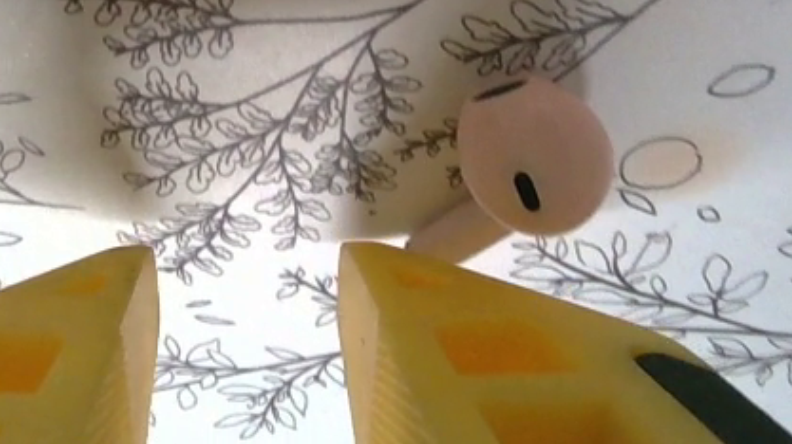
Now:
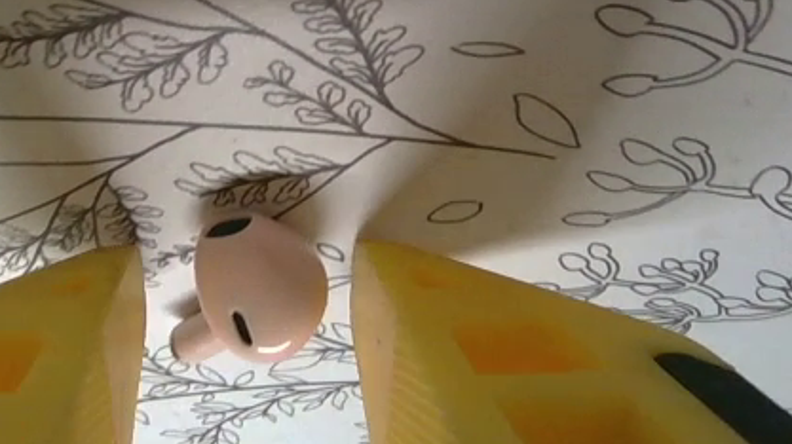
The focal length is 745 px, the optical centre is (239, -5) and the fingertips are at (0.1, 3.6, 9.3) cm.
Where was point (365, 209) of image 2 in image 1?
[645, 76]
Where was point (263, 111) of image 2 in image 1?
out of view
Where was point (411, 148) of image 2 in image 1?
out of view
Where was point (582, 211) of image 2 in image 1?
out of view
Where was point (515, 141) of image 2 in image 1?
out of view
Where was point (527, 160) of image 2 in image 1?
out of view
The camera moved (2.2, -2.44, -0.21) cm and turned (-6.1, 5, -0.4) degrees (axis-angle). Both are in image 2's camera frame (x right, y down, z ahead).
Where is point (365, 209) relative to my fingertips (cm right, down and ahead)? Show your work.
In image 1: (645, 76)
Lens distortion: small
With the camera's turn undone = (645, 76) rotated by (6.1, -5, 0.4) degrees = (562, -3)
Parallax in y = -3 - 209 = -212 px
Pixels from centre = -3 - (-5) = 2 px
Depth = (focal length · move down - pixels from centre · move ahead) / parallax = (745 · (-2.44) - 2 · (-0.21)) / (-212) = (-1817.8 - (-0.42)) / (-212) = -1817.38 / (-212) = 8.6 cm
Right of the camera = (x - centre x) · depth / focal length = (365 - 239) · 8.6 / 745 = 1.5 cm
Down from the camera = (y - centre y) · depth / focal length = (209 - (-5)) · 8.6 / 745 = 2.5 cm
From the fingertips = (right, down, depth) - fingertips = (1.5, 2.5, 8.6) - (0.1, 3.6, 9.3) = (1.4, -1.1, -0.7) cm
Would closing now pinch that exact spot? maybe
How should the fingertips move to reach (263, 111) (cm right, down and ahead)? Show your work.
In image 1: out of view, so can't triangulate
Estimated depth ≈ 7.6 cm
Right of the camera = (x - centre x) · depth / focal length = (263 - 239) · 7.6 / 745 = 0.2 cm
Down from the camera = (y - centre y) · depth / focal length = (111 - (-5)) · 7.6 / 745 = 1.2 cm
From the fingertips = (right, down, depth) - fingertips = (0.2, 1.2, 7.6) - (0.1, 3.6, 9.3) = (0.1, -2.4, -1.7) cm
Would closing now pinch that exact spot? no
